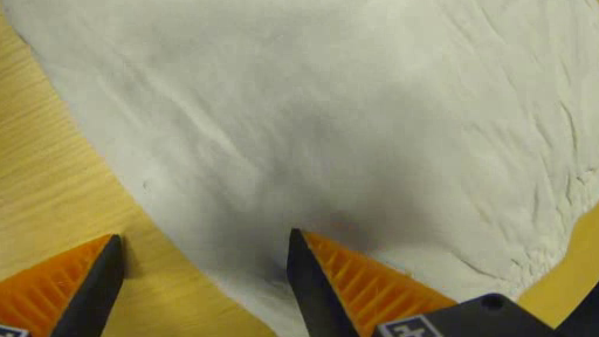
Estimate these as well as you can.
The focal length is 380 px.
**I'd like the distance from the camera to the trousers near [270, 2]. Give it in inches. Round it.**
5 inches.

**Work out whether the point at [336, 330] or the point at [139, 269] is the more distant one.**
The point at [139, 269].

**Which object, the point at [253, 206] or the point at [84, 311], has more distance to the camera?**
The point at [253, 206].

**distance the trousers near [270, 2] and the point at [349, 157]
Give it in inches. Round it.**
3 inches.

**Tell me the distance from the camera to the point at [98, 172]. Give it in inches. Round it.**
5 inches.

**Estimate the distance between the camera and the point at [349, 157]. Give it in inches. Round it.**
6 inches.

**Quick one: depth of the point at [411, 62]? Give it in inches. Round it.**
6 inches.

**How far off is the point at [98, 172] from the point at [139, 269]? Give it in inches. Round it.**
2 inches.

